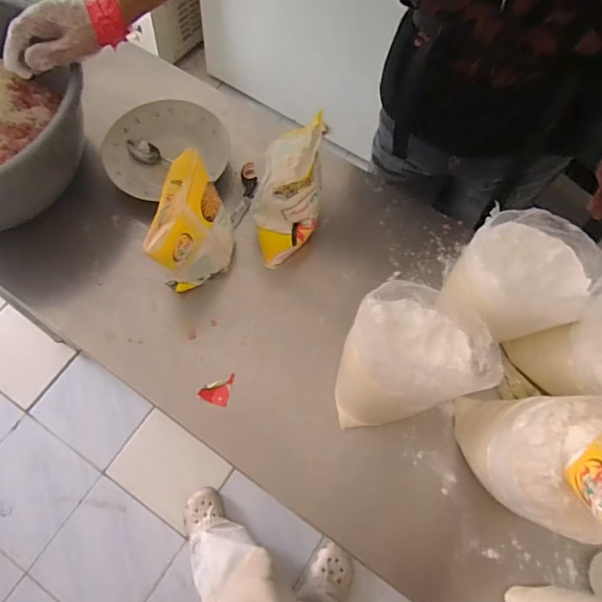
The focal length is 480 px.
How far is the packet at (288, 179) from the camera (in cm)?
68.3
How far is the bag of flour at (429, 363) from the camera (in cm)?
57.9
